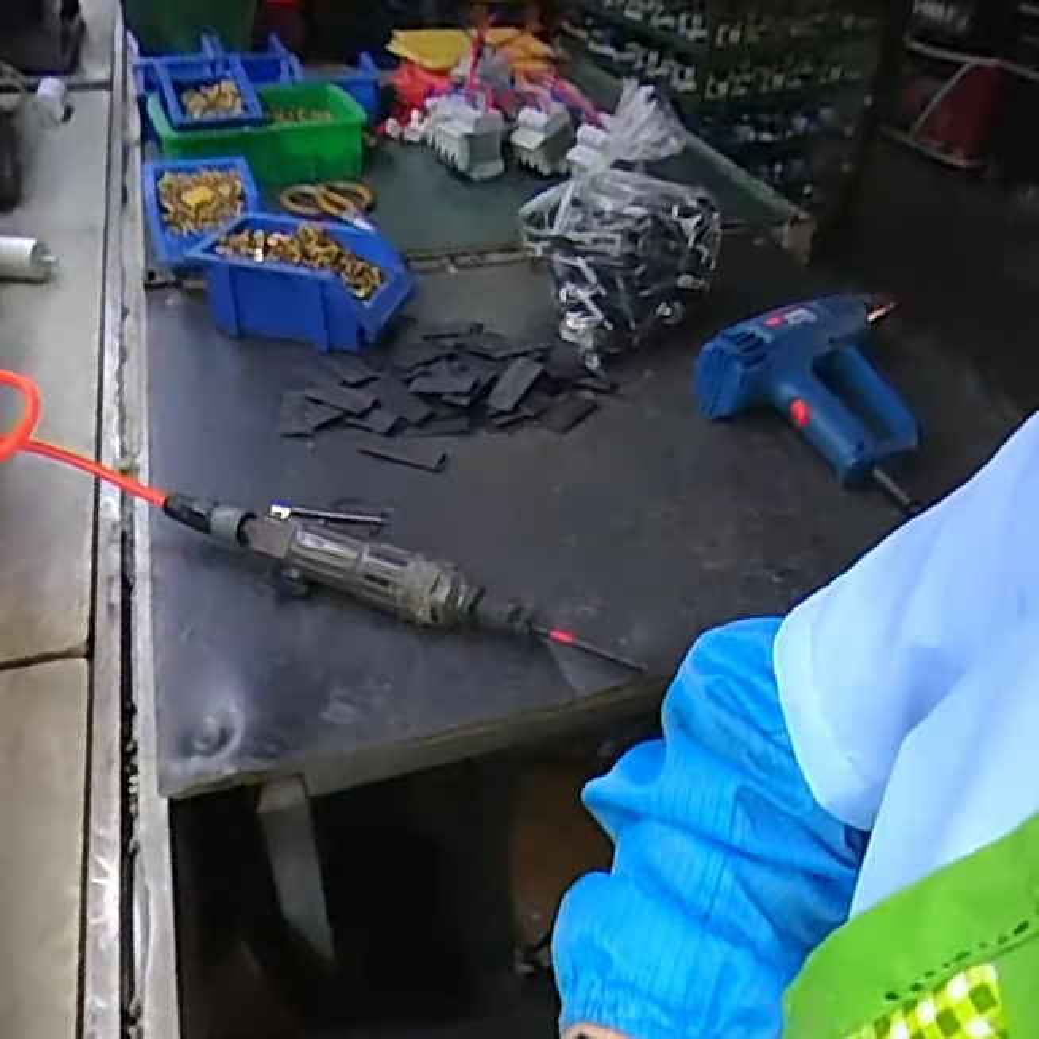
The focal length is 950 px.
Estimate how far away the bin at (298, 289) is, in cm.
91.0
